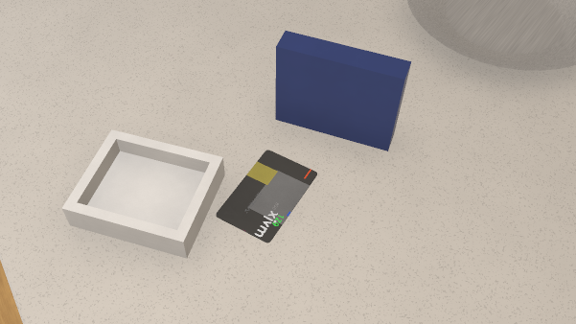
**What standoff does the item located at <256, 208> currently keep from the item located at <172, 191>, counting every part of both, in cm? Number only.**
0.7

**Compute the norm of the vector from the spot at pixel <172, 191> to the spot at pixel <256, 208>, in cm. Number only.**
7.4

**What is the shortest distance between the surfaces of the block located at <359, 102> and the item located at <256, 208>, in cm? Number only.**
3.8

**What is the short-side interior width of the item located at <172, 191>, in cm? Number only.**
7.2

